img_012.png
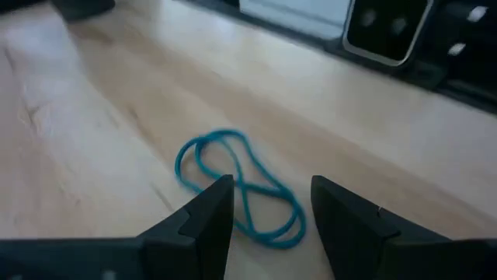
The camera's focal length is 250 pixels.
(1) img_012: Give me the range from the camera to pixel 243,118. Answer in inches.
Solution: ~6.1 inches
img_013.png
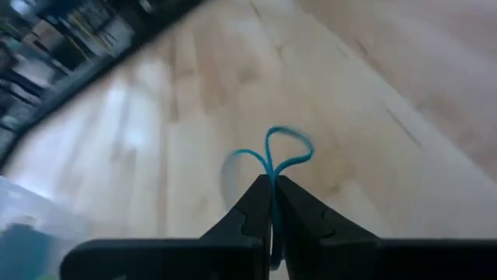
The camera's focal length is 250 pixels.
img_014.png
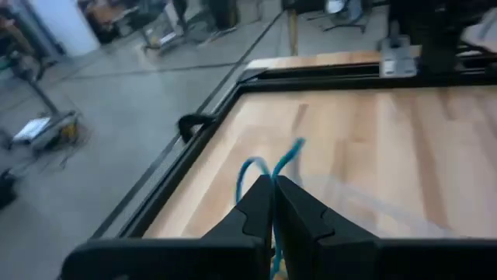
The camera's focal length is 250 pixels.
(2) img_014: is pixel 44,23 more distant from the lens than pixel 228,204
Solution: yes
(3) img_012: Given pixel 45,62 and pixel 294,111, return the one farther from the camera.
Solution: pixel 45,62
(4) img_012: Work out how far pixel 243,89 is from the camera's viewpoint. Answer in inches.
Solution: ~6.9 inches
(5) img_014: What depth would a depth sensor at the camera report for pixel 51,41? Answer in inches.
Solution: ~170.3 inches
